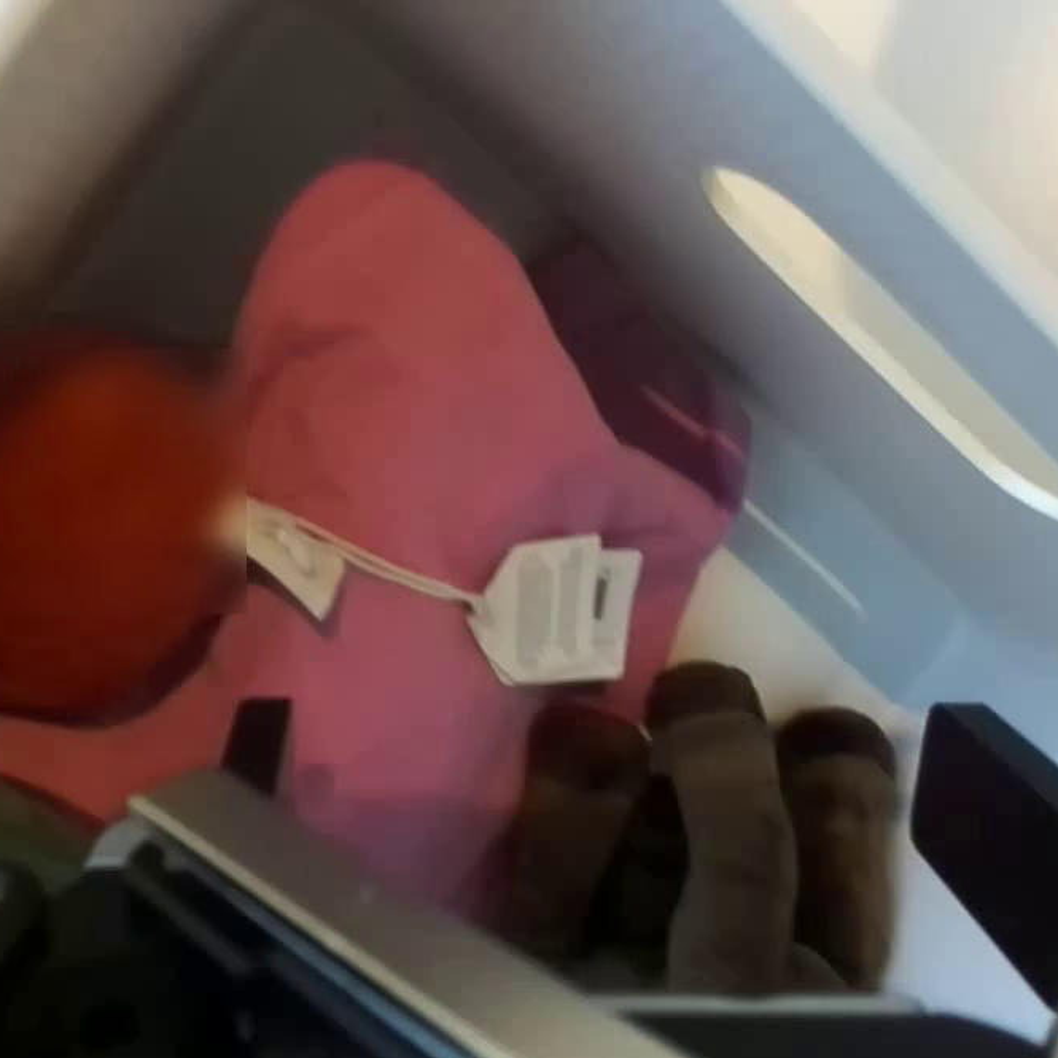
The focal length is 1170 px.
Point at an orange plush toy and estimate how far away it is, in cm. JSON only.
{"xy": [42, 474], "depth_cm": 22.9}
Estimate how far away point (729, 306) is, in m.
0.263
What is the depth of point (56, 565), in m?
0.234
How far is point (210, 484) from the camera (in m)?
0.247
